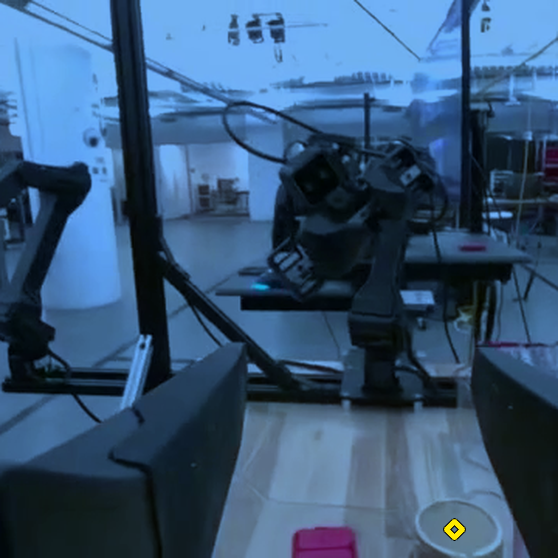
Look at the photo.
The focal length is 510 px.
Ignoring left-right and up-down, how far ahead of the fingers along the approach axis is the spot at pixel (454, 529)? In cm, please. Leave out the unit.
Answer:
16.5
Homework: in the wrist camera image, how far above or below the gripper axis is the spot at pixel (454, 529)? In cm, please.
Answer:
down: 22.3
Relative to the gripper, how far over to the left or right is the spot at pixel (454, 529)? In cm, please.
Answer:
right: 8.5
